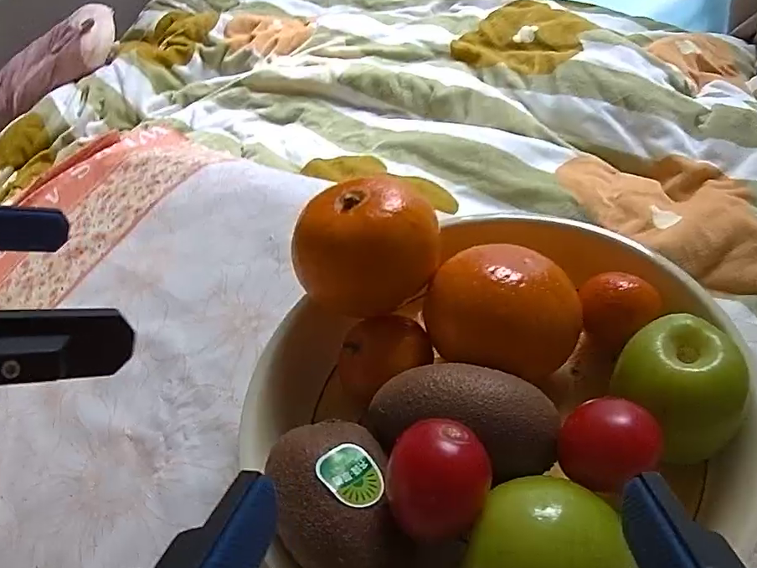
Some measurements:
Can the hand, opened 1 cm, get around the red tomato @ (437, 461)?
Nope.
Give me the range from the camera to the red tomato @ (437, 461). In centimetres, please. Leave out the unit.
13.5
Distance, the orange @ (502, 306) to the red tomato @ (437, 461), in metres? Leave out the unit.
0.066
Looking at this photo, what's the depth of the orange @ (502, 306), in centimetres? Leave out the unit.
17.9
